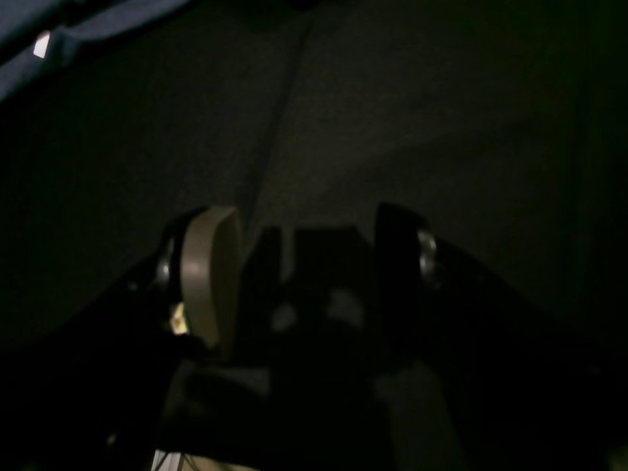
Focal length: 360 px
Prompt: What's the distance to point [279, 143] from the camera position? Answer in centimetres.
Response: It's about 26.9cm away.

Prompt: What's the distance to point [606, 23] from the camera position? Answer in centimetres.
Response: It's about 31.6cm away.

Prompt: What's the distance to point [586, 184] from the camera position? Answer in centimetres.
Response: It's about 28.2cm away.

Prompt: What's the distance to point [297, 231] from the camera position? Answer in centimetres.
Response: It's about 25.8cm away.

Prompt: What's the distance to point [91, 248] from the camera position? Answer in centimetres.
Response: It's about 24.4cm away.

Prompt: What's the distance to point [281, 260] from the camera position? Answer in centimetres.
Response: It's about 25.3cm away.

